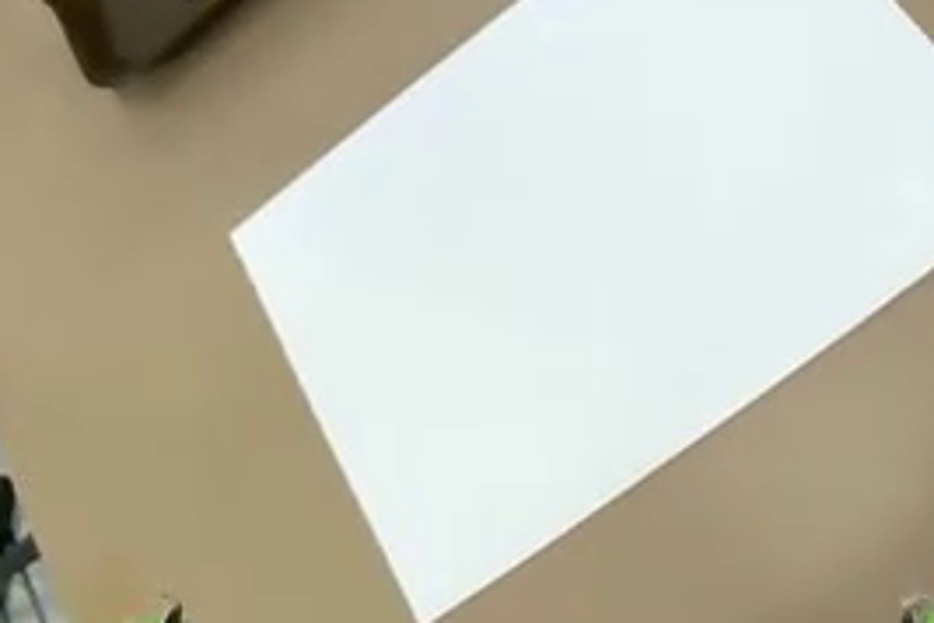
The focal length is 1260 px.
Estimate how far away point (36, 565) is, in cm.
74.1
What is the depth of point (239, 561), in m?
0.527
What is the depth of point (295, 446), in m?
0.532
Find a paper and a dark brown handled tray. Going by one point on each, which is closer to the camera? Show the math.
Paper: at (701, 152), depth ≈ 49.6 cm
Dark brown handled tray: at (127, 12), depth ≈ 64.6 cm
Comparison: 49.6 < 64.6
Closer to the camera: paper
